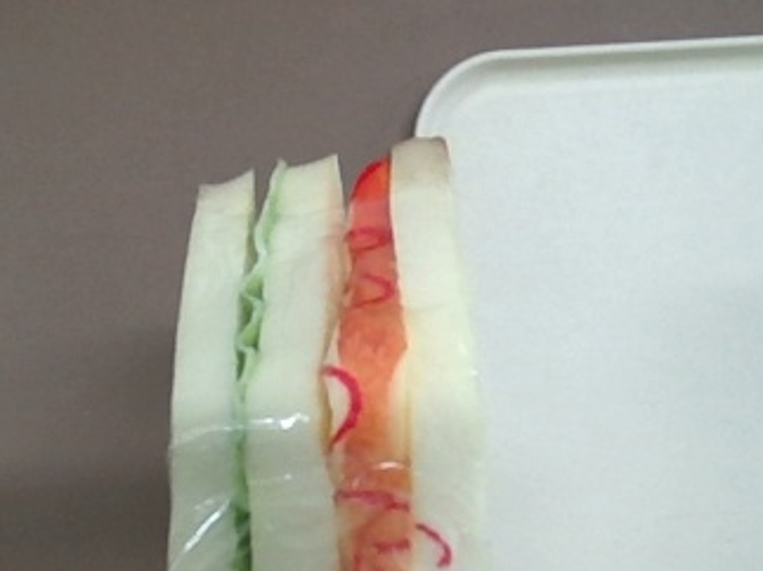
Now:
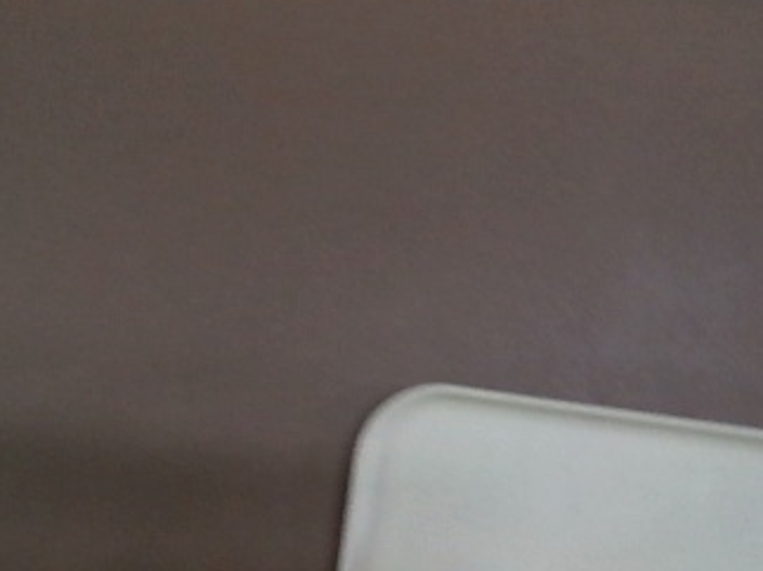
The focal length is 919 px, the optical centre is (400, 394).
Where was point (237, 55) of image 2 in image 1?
out of view
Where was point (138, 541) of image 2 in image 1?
hidden
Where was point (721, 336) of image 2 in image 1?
out of view
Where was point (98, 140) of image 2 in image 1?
out of view
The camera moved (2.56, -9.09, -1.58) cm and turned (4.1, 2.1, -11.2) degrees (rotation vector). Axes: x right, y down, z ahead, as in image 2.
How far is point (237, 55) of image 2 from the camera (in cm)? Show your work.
Same point in image 1: out of view, so can't triangulate
Estimated depth ≈ 37.4 cm
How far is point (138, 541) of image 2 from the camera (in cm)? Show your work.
Same point in image 1: hidden, so can't triangulate
Estimated depth ≈ 37.6 cm
